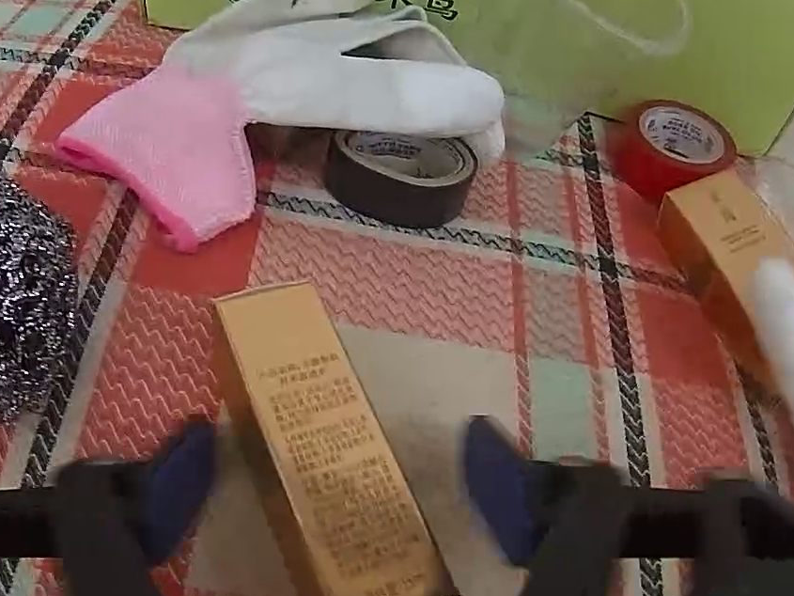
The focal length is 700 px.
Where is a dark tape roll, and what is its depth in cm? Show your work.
Location: (393, 178)
Edge pixels: (324, 175), (471, 186)
Span in pixels = sqrt((471 - 324)^2 + (186 - 175)^2) = 147 px
Actual span: about 4.5 cm
Distance from the camera = focal length * actual span / span in pixels = 700 * 4.5 / 147 = 21.4 cm
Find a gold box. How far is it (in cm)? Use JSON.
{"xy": [340, 509], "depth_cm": 12.6}
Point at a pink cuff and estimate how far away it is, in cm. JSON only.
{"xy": [168, 134], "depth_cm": 20.9}
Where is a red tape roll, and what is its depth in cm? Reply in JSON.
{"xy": [664, 148], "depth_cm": 23.7}
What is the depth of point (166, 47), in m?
0.253
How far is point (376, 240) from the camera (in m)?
0.211
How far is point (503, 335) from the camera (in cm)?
19.5
